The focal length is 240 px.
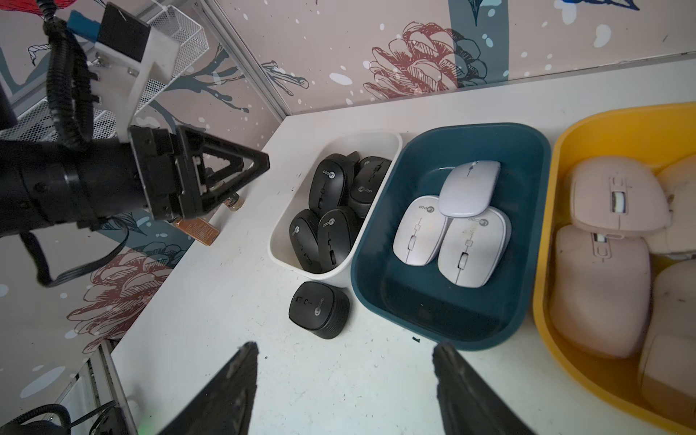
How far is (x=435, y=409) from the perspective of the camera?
0.754ft

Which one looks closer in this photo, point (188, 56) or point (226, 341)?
point (226, 341)

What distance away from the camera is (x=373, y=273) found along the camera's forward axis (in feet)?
0.990

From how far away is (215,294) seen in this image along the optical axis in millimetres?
469

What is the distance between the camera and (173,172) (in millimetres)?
183

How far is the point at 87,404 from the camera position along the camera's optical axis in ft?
1.511

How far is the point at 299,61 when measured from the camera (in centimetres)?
64.8

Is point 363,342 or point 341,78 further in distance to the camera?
point 341,78

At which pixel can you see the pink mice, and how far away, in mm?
(598, 294), 193 mm

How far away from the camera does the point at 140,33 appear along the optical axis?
18.3 centimetres

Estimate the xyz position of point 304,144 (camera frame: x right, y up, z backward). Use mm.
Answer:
(-106, 170, -630)

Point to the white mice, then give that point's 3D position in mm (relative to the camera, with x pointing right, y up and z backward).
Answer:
(470, 245), at (135, -31, -265)

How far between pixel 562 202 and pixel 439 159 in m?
0.157

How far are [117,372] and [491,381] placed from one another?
65.4 cm

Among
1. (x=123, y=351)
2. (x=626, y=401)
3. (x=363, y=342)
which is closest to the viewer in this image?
(x=626, y=401)

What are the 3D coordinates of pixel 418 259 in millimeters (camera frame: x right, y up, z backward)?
(88, -50, -296)

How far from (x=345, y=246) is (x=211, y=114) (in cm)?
59.7

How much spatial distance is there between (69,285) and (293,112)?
2.247ft

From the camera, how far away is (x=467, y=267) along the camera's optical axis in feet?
0.858
